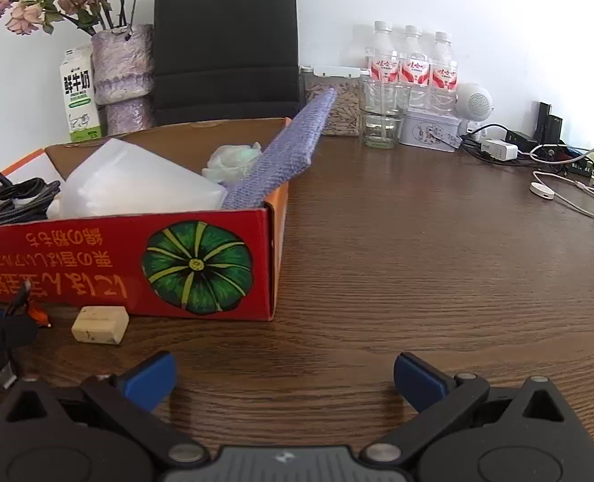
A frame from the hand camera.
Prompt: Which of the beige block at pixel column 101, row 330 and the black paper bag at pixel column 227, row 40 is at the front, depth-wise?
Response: beige block

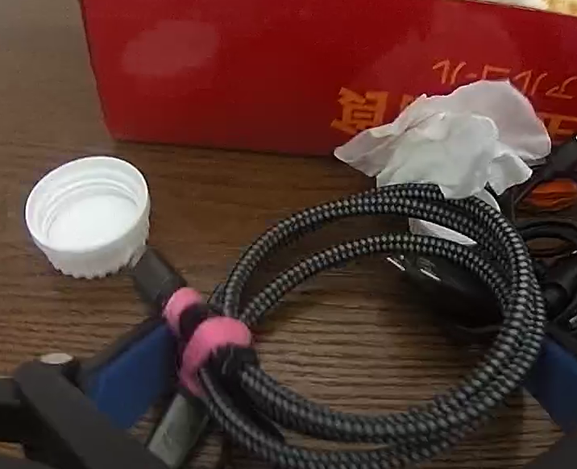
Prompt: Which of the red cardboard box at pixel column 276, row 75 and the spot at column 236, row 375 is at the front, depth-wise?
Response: spot at column 236, row 375

